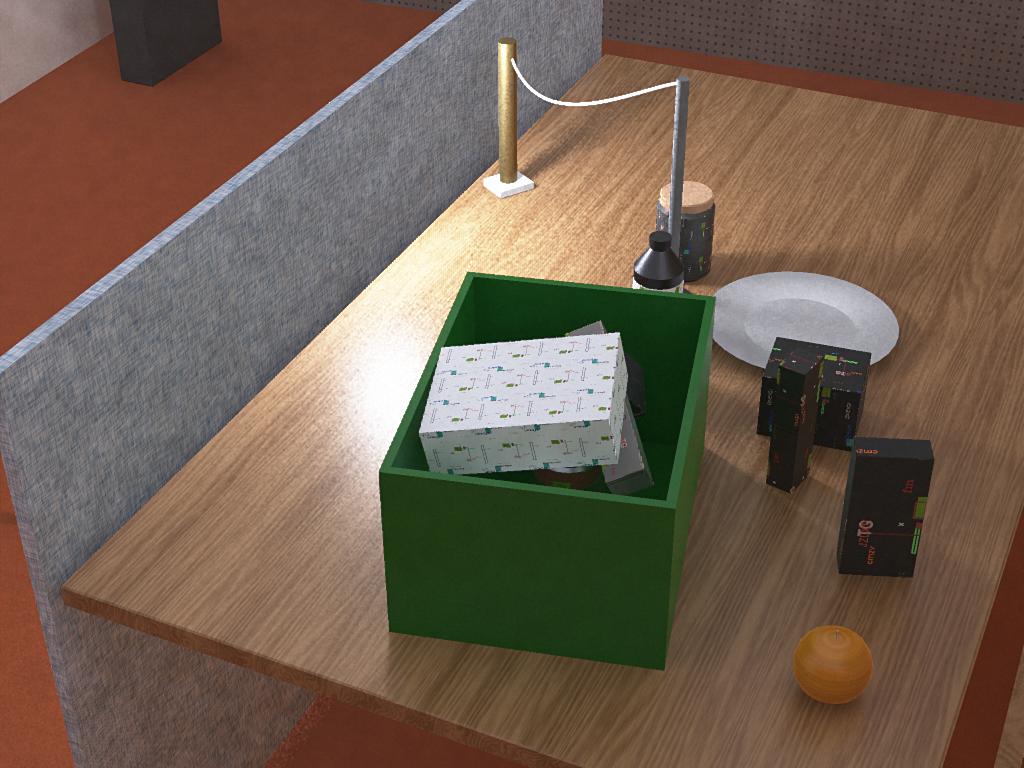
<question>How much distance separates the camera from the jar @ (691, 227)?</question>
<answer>The jar @ (691, 227) has a depth from the camera of 2.27 m.</answer>
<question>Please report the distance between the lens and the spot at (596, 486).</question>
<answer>Looking through the camera, the spot at (596, 486) is about 1.93 m away.</answer>
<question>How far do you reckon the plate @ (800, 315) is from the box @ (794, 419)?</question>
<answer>The straight-line distance between the plate @ (800, 315) and the box @ (794, 419) is 0.41 m.</answer>
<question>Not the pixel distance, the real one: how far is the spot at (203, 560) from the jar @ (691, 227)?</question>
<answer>In the real scene, the spot at (203, 560) and the jar @ (691, 227) are separated by 0.86 m, point to point.</answer>
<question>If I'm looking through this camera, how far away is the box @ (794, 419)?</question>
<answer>The box @ (794, 419) is at a depth of 1.86 m.</answer>
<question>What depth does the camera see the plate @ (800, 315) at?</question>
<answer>The plate @ (800, 315) lies at roughly 2.24 m from the camera.</answer>
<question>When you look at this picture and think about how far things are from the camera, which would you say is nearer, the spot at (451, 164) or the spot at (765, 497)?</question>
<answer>In the comparison between the spot at (451, 164) and the spot at (765, 497), the closer to the camera is the spot at (765, 497).</answer>
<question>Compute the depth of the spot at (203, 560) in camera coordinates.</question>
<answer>In this image, the depth of the spot at (203, 560) is roughly 1.83 m.</answer>
